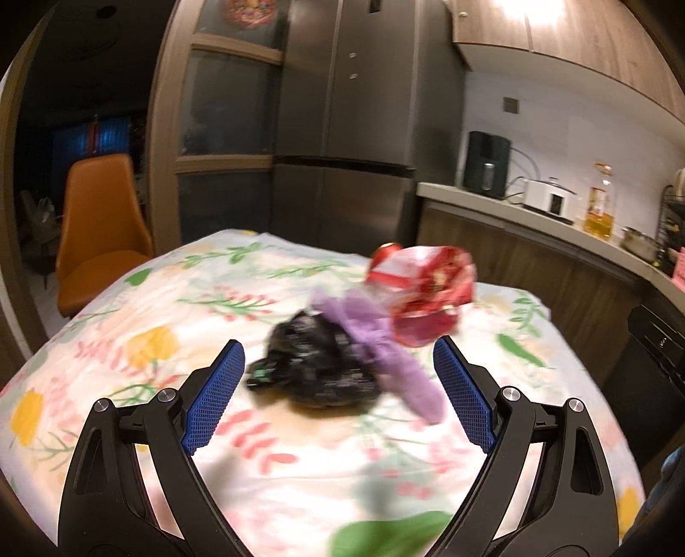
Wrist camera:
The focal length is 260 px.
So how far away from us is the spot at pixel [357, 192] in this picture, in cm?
93.7 cm
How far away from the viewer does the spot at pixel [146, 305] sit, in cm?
26.4 cm
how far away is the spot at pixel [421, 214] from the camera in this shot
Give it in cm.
94.3 cm
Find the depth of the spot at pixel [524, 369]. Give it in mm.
239 mm
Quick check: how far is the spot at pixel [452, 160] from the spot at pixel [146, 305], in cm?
135.6 cm
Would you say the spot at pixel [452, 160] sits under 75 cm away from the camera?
No
